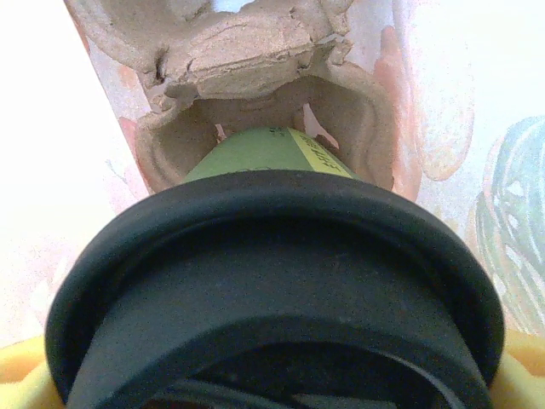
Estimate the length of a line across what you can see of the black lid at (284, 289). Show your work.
Actual size ≈ 8.5 cm
Opposite edges: (60, 289), (494, 289)
Size in pixels = 494 - 60 = 434 px
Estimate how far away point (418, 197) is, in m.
0.212
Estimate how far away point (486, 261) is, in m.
0.245
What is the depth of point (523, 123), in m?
0.189
